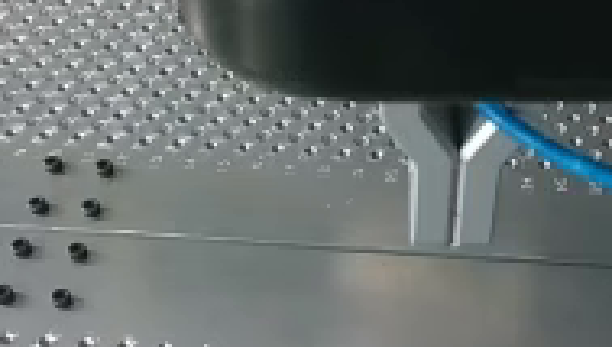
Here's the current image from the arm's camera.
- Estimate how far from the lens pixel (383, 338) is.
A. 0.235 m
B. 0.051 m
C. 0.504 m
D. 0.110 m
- C. 0.504 m
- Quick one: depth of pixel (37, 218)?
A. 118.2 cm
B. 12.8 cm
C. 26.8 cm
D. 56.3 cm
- D. 56.3 cm
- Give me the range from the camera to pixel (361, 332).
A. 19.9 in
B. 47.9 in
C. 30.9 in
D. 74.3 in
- A. 19.9 in
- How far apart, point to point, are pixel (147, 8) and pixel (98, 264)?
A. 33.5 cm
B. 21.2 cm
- B. 21.2 cm
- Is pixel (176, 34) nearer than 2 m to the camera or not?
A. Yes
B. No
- A. Yes
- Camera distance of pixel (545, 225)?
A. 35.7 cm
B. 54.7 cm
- B. 54.7 cm
